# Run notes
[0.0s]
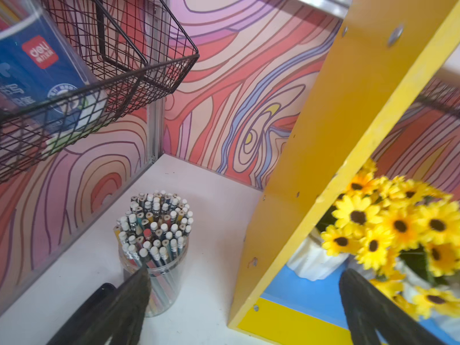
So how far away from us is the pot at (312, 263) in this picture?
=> About 0.244 metres.
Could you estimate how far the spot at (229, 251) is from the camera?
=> About 0.432 metres.
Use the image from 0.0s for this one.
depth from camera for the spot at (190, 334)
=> About 0.316 metres.
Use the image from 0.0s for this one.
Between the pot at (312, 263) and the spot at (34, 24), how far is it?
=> About 0.328 metres.
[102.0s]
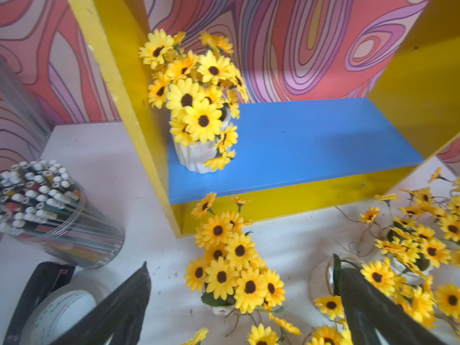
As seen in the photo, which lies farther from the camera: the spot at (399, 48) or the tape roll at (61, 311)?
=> The spot at (399, 48).
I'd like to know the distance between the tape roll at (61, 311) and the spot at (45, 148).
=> About 0.372 metres.
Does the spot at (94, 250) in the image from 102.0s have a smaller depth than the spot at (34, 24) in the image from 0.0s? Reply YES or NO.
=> NO.
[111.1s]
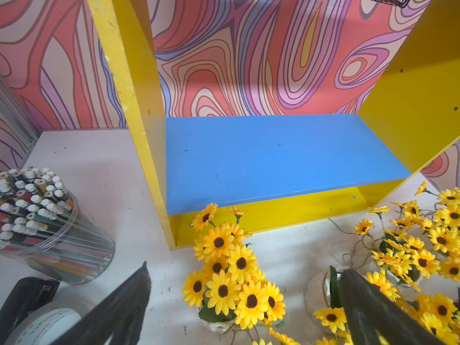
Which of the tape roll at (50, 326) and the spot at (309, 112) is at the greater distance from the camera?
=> The spot at (309, 112).
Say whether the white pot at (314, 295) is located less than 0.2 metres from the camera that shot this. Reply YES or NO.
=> NO.
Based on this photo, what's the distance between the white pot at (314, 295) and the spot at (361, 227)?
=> About 0.139 metres.
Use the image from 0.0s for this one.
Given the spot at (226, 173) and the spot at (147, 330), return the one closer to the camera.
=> The spot at (147, 330).
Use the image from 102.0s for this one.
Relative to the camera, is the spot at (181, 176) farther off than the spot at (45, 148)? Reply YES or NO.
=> NO.
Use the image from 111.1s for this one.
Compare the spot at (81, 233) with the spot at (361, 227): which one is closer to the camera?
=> The spot at (81, 233).
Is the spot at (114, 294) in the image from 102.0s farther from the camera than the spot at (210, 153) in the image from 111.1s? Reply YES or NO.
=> NO.
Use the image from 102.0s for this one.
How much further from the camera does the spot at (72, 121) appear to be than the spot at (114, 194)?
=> About 0.130 metres.
